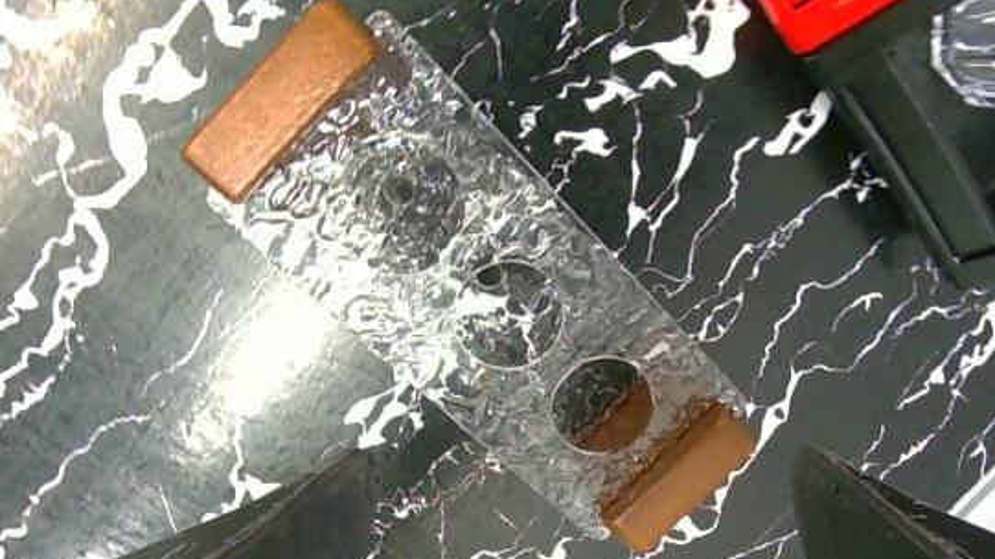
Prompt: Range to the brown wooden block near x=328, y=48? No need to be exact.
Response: Estimated at 0.19m.

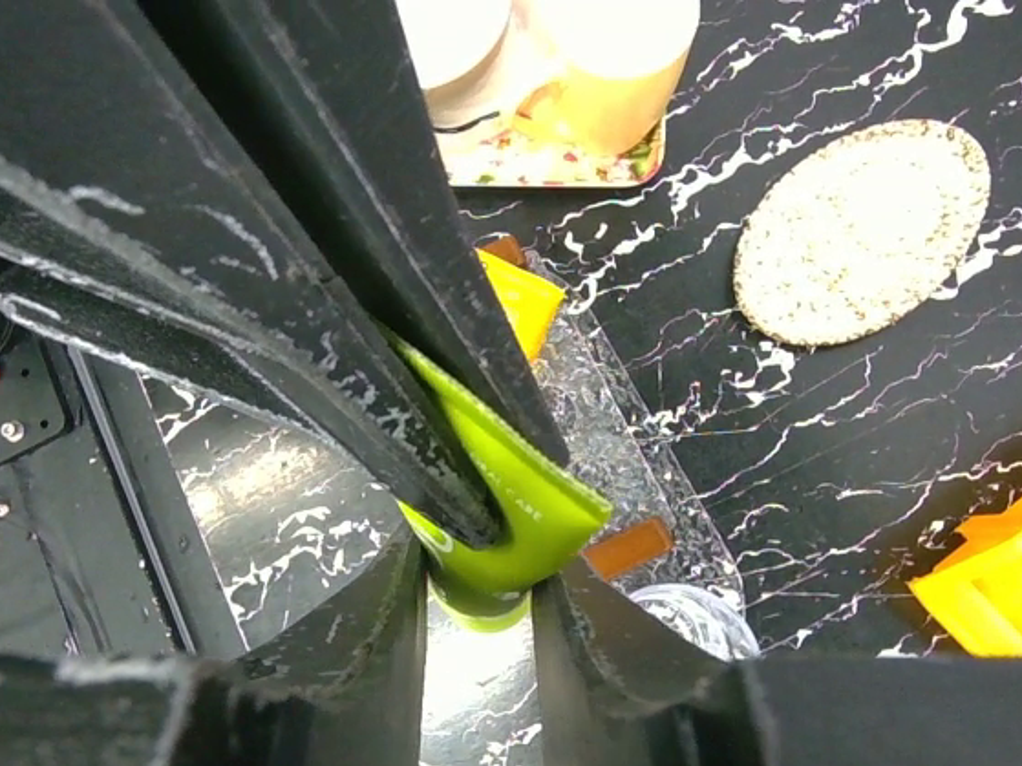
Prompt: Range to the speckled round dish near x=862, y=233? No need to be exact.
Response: Estimated at 0.45m.

